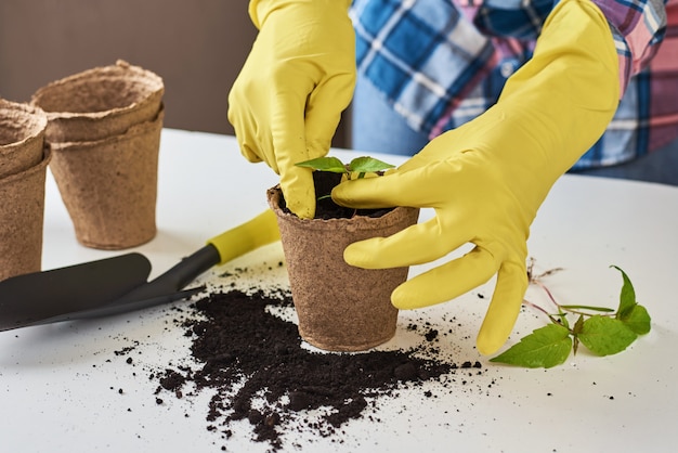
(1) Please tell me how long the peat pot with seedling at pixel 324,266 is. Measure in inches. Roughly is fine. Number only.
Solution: 4
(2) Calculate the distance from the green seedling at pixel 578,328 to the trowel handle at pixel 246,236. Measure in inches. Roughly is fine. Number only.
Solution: 9
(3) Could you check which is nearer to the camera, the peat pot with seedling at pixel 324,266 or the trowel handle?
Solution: peat pot with seedling
